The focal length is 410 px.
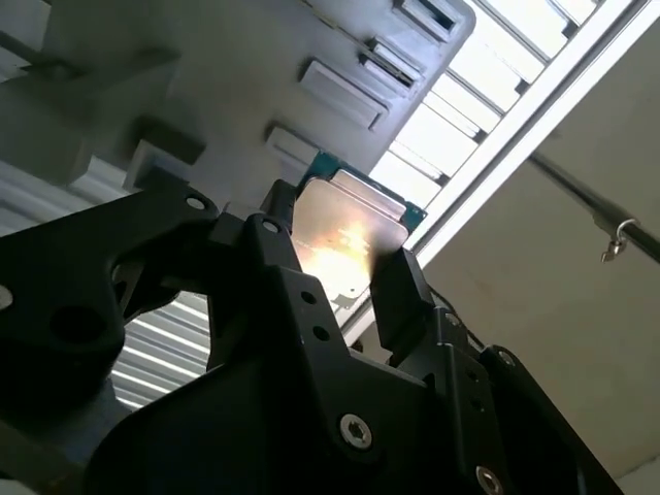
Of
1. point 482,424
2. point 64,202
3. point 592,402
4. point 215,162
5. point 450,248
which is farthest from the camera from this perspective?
point 592,402

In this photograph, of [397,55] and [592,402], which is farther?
[592,402]

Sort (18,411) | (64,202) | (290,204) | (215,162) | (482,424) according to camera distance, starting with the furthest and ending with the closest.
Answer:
1. (64,202)
2. (215,162)
3. (290,204)
4. (482,424)
5. (18,411)

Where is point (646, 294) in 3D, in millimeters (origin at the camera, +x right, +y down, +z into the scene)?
(1102, 165, 1403)

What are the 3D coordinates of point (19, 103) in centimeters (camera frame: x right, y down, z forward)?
(-10.2, -4.7, 13.3)

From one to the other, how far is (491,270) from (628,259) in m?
0.445

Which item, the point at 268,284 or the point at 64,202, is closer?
the point at 268,284

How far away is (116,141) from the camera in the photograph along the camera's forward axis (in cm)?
28.1

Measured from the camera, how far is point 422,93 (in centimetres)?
26.4

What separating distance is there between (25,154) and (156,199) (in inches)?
3.14

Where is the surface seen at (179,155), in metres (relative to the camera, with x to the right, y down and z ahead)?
(-0.093, -0.057, 0.253)

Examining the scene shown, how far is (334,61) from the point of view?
0.255m

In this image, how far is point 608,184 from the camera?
1207mm

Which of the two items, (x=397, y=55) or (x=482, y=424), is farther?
(x=397, y=55)

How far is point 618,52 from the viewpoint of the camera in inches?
10.17

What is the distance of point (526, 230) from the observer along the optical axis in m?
1.268

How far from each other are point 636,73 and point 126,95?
4.271 feet

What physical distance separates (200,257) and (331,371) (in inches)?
2.01

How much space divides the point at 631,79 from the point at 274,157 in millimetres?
1198

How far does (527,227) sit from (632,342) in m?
0.742

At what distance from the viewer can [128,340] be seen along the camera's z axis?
389mm

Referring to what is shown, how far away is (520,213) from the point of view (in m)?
1.237

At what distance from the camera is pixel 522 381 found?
4.00 inches
